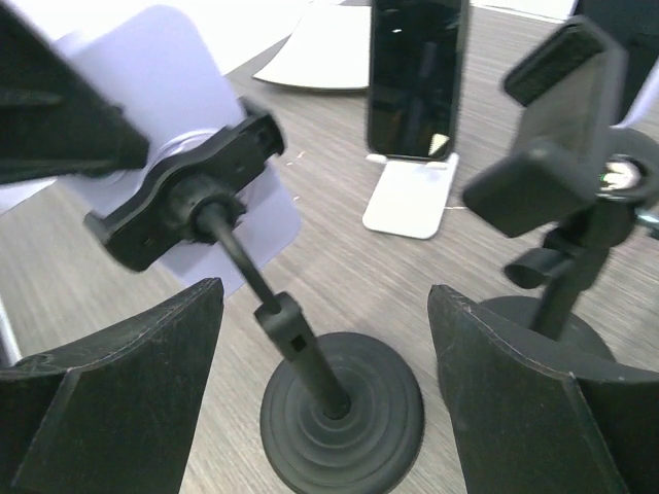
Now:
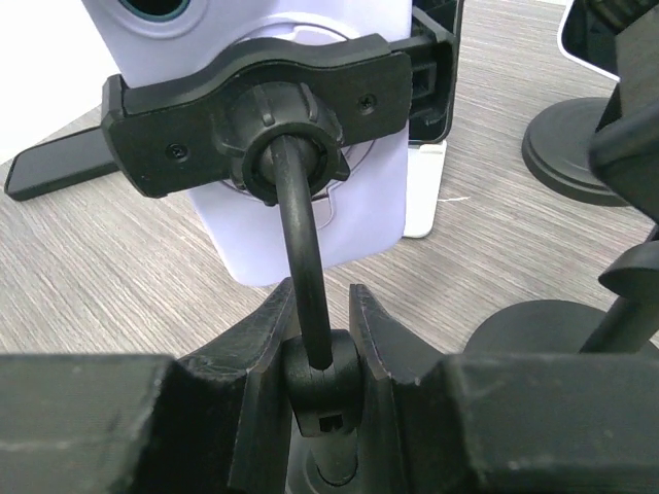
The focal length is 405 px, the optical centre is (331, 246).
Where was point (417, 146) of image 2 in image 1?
[424, 162]
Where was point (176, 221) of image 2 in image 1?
hidden
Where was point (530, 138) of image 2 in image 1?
hidden
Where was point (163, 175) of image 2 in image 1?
moved
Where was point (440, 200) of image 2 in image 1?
[447, 207]
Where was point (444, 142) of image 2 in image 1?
[452, 159]
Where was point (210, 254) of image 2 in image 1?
hidden
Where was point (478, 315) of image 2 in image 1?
hidden
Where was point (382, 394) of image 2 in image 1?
on the gripper
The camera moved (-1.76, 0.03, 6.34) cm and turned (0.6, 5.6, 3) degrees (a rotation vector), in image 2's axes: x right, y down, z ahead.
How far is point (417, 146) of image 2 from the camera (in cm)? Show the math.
Match in image 1: (424, 162)
Lens distortion: small
Without the rotation = (424, 162) rotated by (-0.6, -5.6, -3) degrees = (379, 164)
Parallax in x = 379 - 417 = -38 px
Pixels from centre = 379 - 331 = 48 px
Depth = (focal length · move right - pixels from centre · move ahead) / parallax = (405 · (-1.76) - 48 · 6.34) / (-38) = (-712.8 - 304.32) / (-38) = -1017.12 / (-38) = 26.8 cm
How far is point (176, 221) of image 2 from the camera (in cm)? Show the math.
Match in image 1: hidden, so can't triangulate
Depth ≈ 34.3 cm
